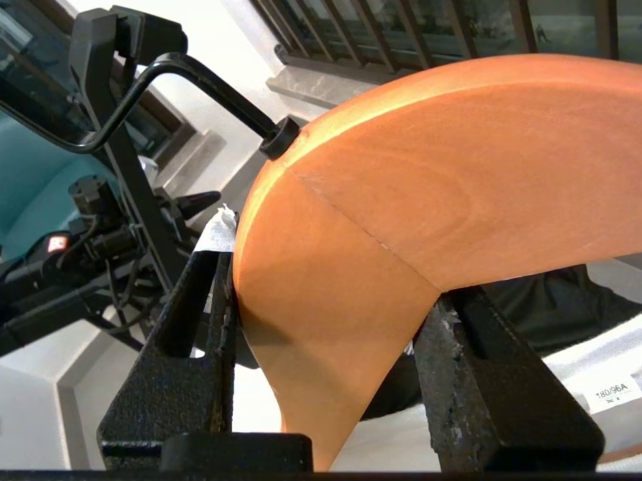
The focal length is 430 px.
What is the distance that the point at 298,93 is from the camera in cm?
141.7

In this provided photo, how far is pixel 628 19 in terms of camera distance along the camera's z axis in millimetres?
613

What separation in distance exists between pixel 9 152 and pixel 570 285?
139.2 centimetres

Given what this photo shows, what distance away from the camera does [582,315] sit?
601mm

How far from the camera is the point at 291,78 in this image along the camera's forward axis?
1454mm

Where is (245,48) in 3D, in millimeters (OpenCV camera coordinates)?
(-258, -646, 1426)

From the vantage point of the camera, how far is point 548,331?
621 millimetres

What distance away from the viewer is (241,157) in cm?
170.9

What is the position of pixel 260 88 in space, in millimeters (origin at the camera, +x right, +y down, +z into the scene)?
(-221, -546, 1528)

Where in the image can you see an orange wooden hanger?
(458, 174)

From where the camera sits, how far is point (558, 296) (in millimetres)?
628

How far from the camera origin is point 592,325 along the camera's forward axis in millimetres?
590
